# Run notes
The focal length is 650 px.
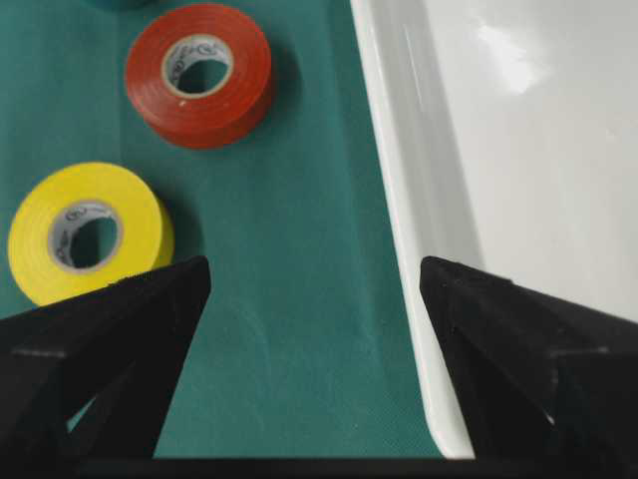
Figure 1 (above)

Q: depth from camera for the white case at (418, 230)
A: 26.5 centimeters
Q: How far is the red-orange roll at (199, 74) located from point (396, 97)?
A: 11.7 centimeters
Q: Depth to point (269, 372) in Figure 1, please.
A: 29.3 centimeters
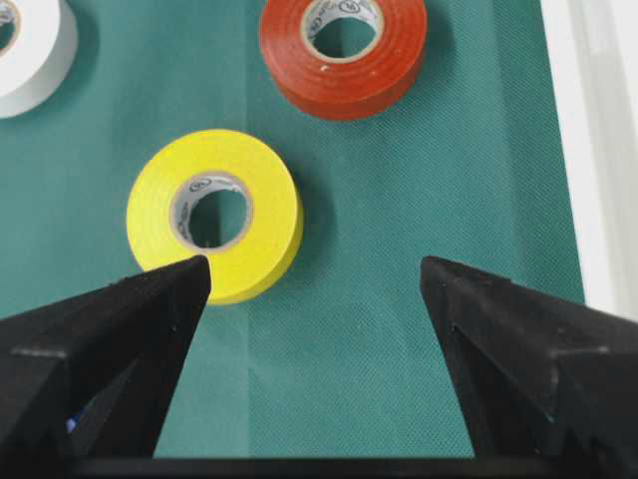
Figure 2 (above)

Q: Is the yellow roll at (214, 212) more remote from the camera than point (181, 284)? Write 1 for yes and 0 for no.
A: 1
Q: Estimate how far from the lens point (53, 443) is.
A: 8.4 centimeters
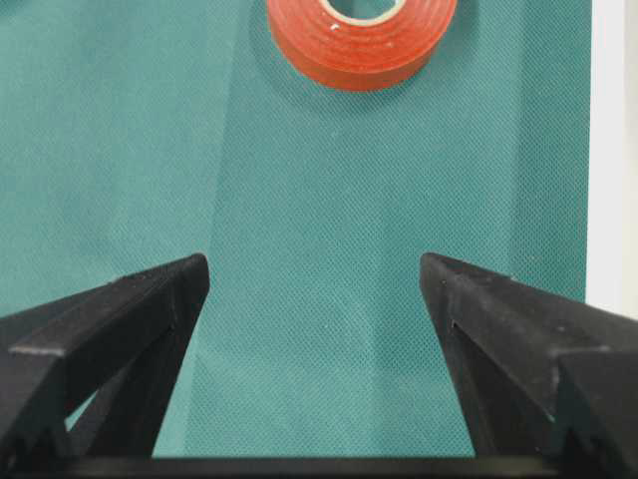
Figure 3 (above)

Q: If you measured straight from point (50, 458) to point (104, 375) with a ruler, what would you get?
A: 1.7 centimeters
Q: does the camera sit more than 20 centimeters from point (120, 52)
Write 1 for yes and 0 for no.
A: 1
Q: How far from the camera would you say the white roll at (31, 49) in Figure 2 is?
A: 30.7 centimeters
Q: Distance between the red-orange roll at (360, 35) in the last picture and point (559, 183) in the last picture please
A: 9.7 centimeters
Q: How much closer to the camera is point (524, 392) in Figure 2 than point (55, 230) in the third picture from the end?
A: 21.1 centimeters
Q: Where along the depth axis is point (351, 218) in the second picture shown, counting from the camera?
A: 28.4 centimeters
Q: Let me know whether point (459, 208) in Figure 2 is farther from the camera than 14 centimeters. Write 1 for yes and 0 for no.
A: 1
